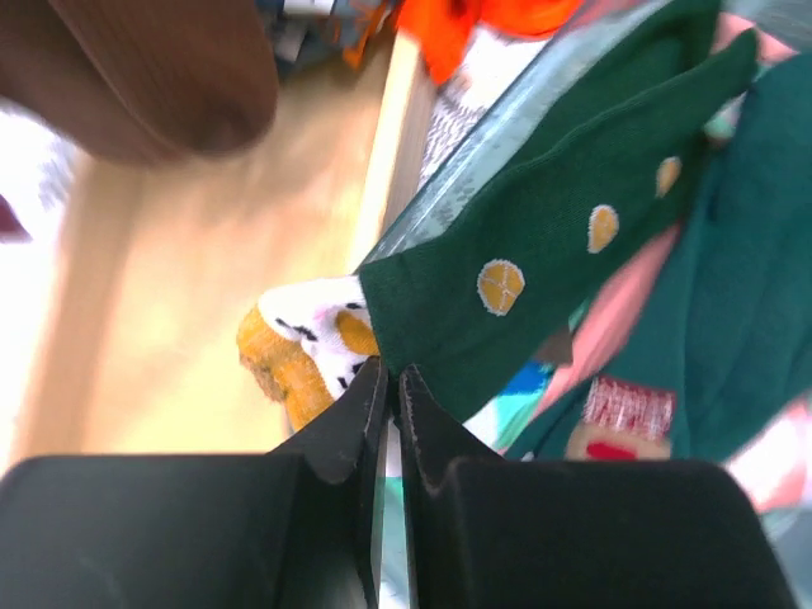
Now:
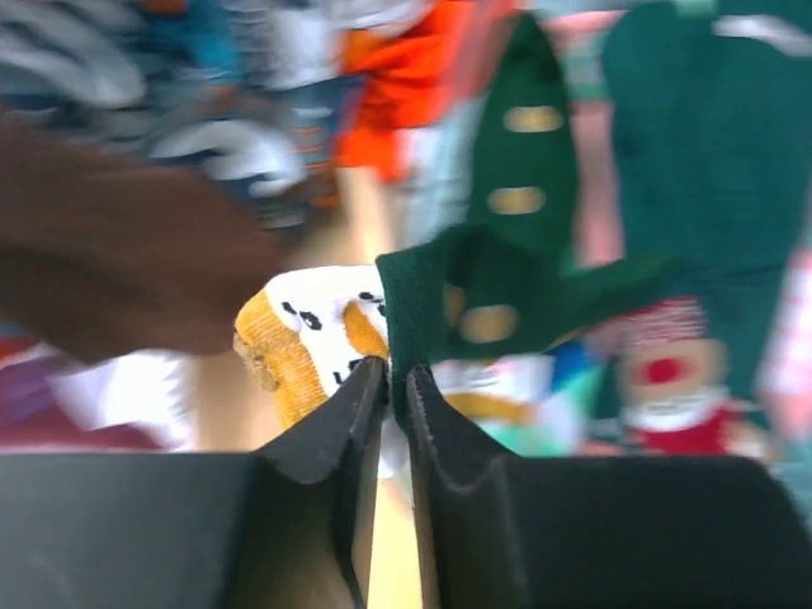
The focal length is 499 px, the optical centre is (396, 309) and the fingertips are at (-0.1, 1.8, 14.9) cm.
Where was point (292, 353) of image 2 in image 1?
[296, 362]
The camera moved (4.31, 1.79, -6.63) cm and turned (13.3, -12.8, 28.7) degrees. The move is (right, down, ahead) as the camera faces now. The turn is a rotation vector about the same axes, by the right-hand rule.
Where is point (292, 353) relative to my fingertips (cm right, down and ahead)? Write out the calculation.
Match in image 1: (296, 362)
Lens distortion: small
With the camera's turn undone = (296, 362) rotated by (-13.3, 12.8, -28.7) degrees = (471, 495)
Shift in x = 471 - 292 = 179 px
Pixels from centre = 471 - 396 = 75 px
Depth = (focal length · move right - pixels from centre · move ahead) / shift = (499 · 4.31 - 75 · (-6.63)) / 179 = (2150.69 - (-497.25)) / 179 = 2647.94 / 179 = 14.8 cm
Right of the camera = (x - centre x) · depth / focal length = (292 - 396) · 14.8 / 499 = -3.1 cm
Down from the camera = (y - centre y) · depth / focal length = (353 - 309) · 14.8 / 499 = 1.3 cm
Offset = (right, down, depth) - fingertips = (-3.1, 1.3, 14.8) - (-0.1, 1.8, 14.9) = (-3.0, -0.5, -0.1) cm
Would closing now pinch that exact spot? maybe
